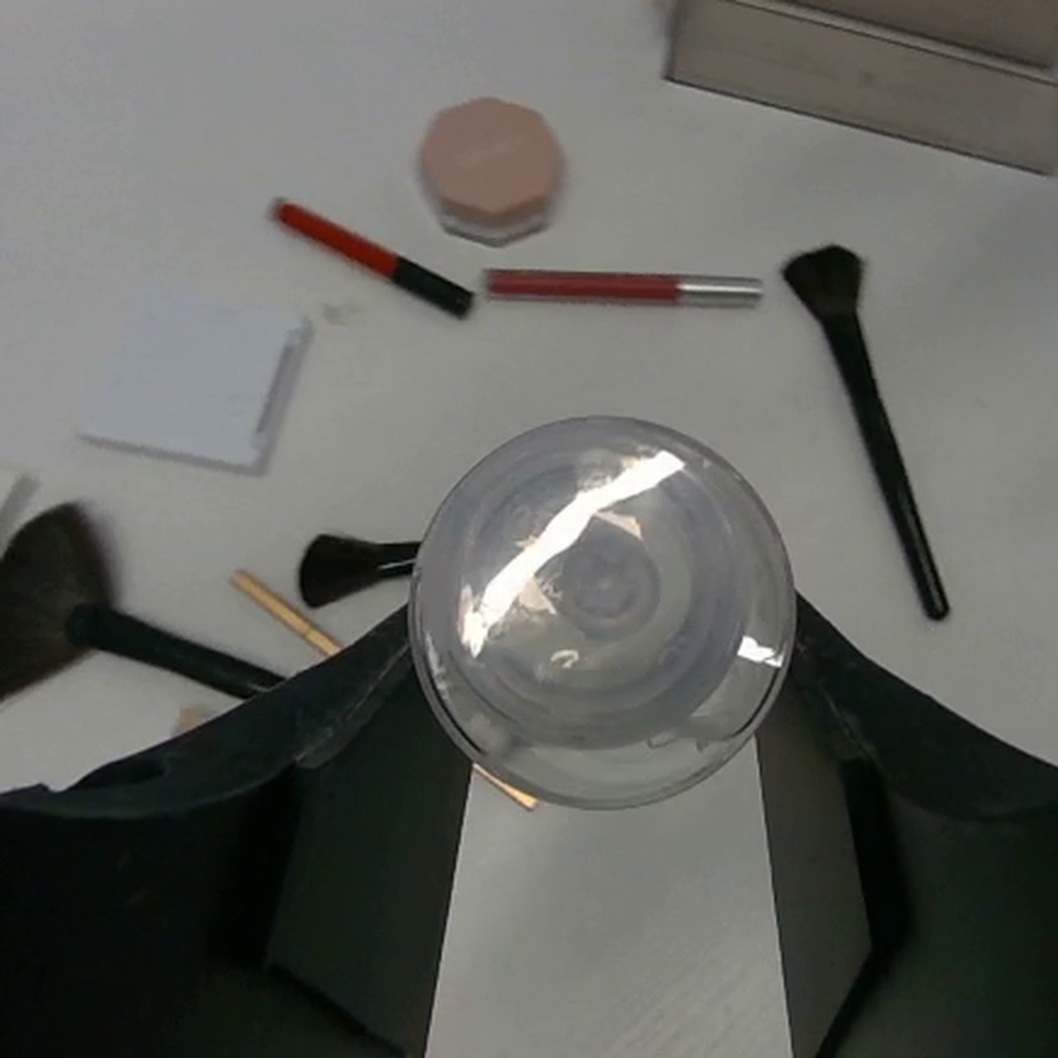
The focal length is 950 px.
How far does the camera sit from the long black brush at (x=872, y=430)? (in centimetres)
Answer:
roughly 43.4cm
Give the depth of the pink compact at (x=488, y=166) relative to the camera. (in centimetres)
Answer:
roughly 43.6cm
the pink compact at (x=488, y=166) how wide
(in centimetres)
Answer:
roughly 6.6cm
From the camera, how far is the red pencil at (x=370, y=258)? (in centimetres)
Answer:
roughly 43.2cm
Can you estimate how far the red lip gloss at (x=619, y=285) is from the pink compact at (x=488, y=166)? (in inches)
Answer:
roughly 3.2in
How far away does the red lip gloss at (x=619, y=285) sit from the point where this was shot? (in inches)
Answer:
roughly 17.4in
